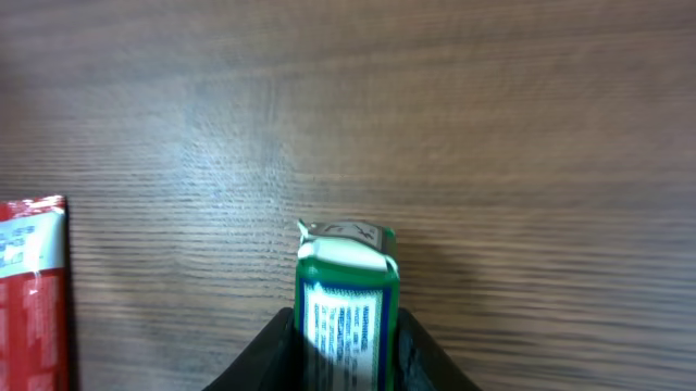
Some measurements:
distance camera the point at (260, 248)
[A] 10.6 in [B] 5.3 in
B
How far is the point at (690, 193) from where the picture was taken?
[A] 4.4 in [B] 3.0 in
A
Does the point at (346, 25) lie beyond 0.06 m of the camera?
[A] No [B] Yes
B
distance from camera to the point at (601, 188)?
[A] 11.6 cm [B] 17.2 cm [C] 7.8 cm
A
